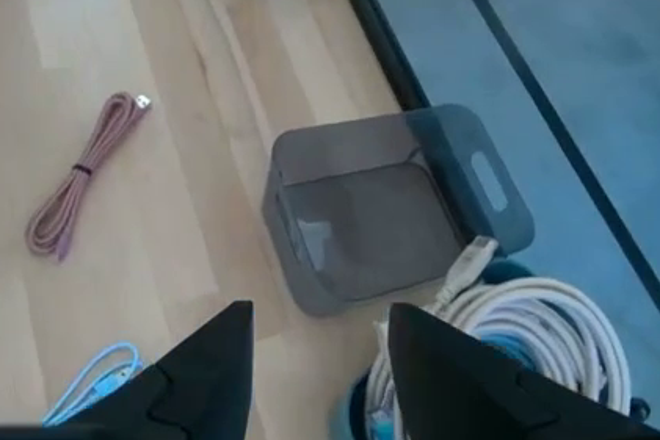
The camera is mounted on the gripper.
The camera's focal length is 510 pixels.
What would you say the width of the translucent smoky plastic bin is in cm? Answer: 20.9 cm.
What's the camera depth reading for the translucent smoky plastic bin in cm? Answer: 48.8 cm.
